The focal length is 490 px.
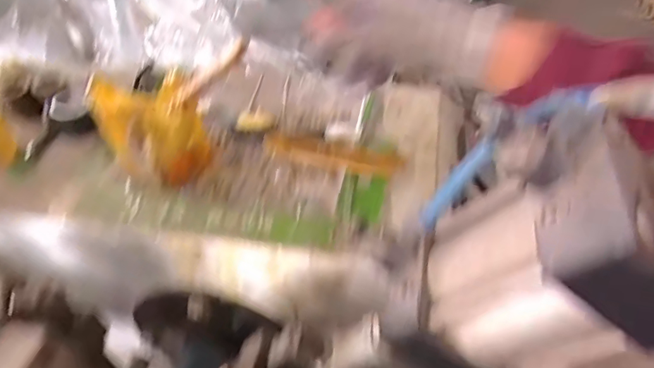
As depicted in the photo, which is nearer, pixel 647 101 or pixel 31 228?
pixel 647 101

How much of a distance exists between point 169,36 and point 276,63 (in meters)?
0.394

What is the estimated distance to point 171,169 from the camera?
43.6cm

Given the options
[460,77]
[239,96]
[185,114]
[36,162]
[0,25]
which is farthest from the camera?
[0,25]

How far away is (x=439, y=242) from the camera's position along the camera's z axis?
0.267m

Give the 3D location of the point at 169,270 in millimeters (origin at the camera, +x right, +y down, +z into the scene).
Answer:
(-147, 81, 454)

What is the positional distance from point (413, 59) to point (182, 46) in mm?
1552

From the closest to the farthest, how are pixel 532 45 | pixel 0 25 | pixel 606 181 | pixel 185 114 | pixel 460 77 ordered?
pixel 606 181 → pixel 532 45 → pixel 460 77 → pixel 185 114 → pixel 0 25

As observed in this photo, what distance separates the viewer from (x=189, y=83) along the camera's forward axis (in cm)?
43.0

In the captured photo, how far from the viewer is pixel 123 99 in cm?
44.3

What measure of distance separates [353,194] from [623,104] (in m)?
0.273

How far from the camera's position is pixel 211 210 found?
43.7 centimetres

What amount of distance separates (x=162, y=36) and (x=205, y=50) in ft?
0.517

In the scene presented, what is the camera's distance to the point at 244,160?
47.9 centimetres

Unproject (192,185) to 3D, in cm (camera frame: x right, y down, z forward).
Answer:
(-12.6, 0.1, 45.7)

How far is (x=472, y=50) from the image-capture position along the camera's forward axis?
337 mm

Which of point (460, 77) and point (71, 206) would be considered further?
point (71, 206)

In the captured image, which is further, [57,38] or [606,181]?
[57,38]

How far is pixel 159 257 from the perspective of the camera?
1.441ft

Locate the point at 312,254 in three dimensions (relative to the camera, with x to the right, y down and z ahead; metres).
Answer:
(-0.012, 0.059, 0.407)

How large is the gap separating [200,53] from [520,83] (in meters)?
1.682

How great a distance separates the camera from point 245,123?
0.525 metres
